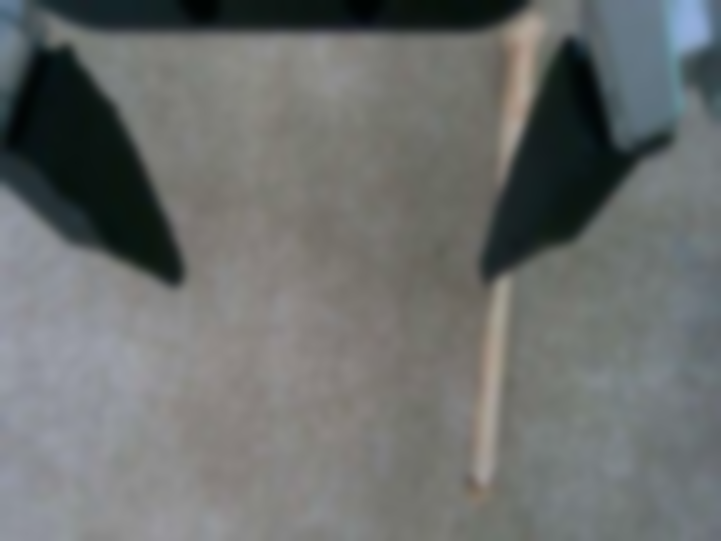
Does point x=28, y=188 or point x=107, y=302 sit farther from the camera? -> Point x=107, y=302 sits farther back.
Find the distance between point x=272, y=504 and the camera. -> About 30.6 cm from the camera.
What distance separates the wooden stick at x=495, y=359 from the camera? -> Somewhere near 26.9 cm.
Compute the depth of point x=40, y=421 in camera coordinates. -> I'd estimate 30.8 cm.
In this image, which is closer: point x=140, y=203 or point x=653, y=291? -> Point x=140, y=203 is closer.
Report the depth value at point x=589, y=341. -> It's about 27.1 cm away.
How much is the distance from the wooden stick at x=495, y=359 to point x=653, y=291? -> Roughly 11.7 cm.
